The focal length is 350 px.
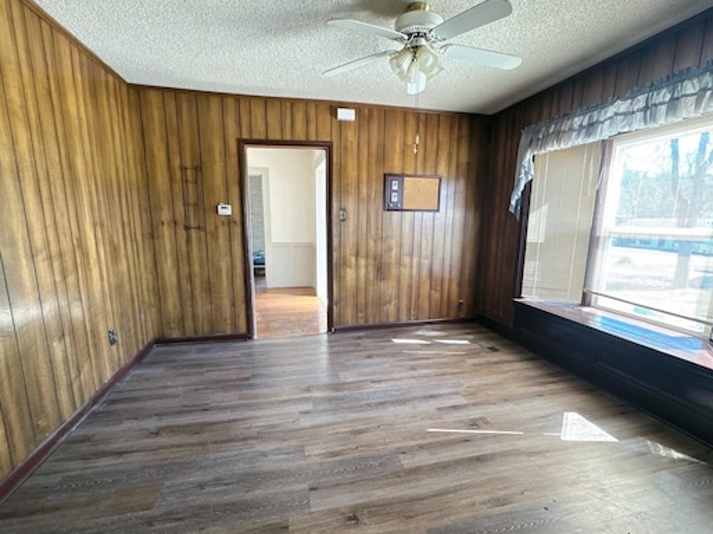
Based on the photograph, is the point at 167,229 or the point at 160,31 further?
the point at 167,229

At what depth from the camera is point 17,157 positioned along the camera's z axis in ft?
6.26

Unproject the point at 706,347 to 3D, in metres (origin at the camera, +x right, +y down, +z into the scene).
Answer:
(2.25, 0.52, 2.13)

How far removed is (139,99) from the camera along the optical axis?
3436mm

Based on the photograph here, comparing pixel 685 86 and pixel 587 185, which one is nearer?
pixel 685 86

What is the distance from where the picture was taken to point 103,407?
247cm

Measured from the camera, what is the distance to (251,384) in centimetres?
278

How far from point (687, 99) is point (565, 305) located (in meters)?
1.78

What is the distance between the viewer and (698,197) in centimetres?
222

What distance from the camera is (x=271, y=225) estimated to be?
259 inches

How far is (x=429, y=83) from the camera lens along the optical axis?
3.20 metres

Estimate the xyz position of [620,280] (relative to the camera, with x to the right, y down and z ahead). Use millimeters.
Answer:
(2189, 122, 2813)

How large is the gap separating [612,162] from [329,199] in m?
2.62

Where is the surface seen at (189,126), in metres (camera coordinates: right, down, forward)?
(-1.58, -1.32, 3.55)

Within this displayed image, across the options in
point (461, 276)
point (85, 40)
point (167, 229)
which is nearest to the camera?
point (85, 40)

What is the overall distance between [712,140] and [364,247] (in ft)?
9.57

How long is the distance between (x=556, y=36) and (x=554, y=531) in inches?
111

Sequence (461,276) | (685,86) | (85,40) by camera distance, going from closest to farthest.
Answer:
(685,86) → (85,40) → (461,276)

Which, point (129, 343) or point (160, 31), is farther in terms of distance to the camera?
point (129, 343)

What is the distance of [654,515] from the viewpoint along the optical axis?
1443 millimetres

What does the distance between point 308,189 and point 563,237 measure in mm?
4579

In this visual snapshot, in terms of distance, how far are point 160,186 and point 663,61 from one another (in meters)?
4.10

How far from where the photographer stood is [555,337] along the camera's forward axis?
3.08 metres
